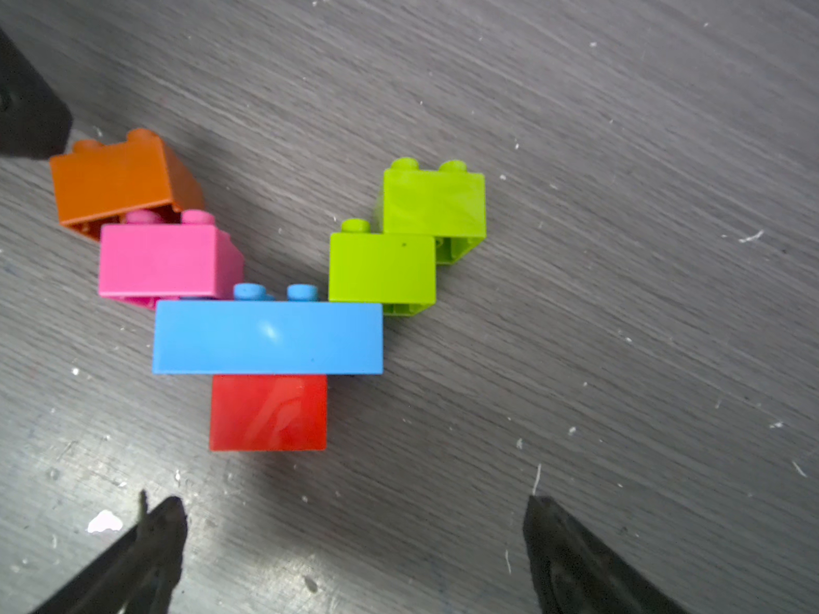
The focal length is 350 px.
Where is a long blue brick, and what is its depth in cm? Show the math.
Position in the image: (212, 336)
Edges: (155, 336), (382, 339)
Size in pixels = √((382 − 155)² + (339 − 336)²) = 227 px
True size ≈ 6.2 cm
Depth = focal length × true size ÷ size in pixels = 350 × 6.2 ÷ 227 = 9.6 cm
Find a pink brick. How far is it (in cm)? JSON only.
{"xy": [160, 262], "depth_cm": 9.6}
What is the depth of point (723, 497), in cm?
12.9
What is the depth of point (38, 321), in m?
0.123
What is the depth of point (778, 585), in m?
0.127
